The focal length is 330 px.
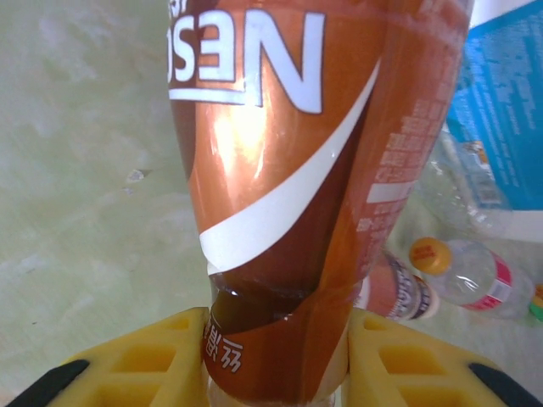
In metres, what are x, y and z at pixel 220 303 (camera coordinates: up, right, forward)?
(-0.021, -0.011, 0.069)

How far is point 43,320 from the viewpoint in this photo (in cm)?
15.3

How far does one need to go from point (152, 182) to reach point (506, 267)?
0.308 m

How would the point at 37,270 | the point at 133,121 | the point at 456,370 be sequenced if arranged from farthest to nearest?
the point at 133,121 → the point at 37,270 → the point at 456,370

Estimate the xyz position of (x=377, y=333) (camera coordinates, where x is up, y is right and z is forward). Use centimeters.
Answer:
(-2.9, 2.4, 7.4)

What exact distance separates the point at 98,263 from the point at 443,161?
0.317m

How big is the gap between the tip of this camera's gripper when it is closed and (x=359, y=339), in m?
0.030

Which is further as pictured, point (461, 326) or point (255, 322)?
point (461, 326)

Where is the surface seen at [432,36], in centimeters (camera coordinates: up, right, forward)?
(2.7, 2.6, 5.3)

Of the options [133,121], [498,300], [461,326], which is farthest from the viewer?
[461,326]

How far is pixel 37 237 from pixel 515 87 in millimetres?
345

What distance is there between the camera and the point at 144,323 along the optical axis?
0.583 ft

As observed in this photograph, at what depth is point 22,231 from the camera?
5.88 inches

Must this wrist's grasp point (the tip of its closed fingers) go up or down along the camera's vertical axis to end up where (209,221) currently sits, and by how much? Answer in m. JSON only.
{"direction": "up", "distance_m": 0.026}

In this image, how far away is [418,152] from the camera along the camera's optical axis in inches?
2.46

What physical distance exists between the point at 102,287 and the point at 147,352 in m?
0.117

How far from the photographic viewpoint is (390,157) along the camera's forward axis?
5.8 centimetres

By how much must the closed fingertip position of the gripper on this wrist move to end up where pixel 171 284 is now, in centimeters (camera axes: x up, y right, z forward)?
(-1.6, -5.7, 9.1)

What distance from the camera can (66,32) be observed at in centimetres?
16.2

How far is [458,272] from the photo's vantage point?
286 millimetres

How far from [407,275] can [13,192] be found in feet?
0.744

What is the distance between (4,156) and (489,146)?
364mm

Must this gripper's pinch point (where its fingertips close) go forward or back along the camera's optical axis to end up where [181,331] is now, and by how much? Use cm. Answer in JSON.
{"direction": "back", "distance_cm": 1.9}

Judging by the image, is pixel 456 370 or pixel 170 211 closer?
pixel 456 370

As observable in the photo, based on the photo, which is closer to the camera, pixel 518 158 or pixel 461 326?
pixel 518 158

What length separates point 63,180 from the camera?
159 mm

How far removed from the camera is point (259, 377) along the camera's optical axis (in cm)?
5.8
